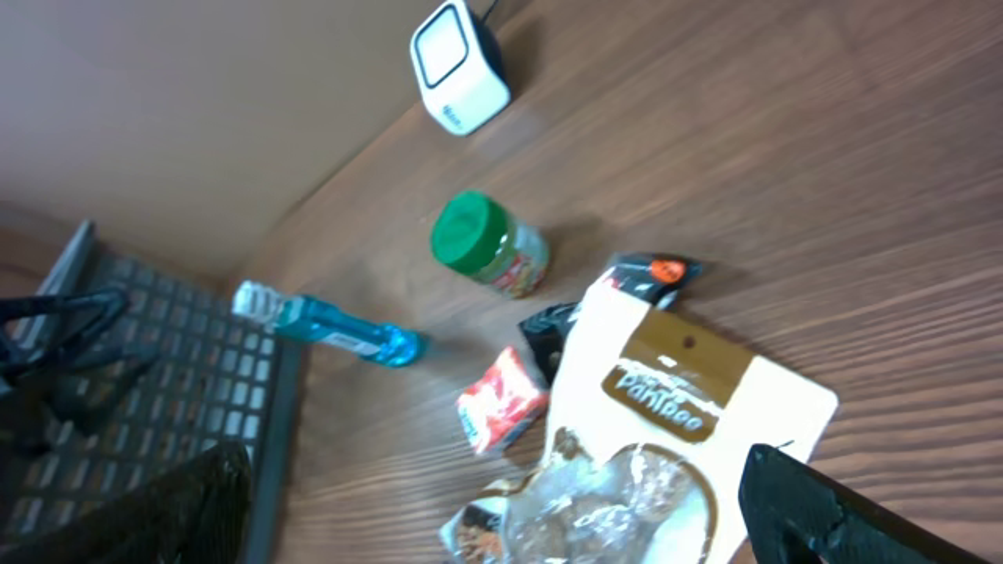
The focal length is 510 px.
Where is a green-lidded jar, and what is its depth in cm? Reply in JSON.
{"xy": [486, 243], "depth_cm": 38.7}
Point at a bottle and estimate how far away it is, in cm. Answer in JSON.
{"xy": [304, 318], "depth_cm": 43.4}
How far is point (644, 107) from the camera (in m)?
0.433
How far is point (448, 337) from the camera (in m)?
0.497
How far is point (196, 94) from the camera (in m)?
0.726
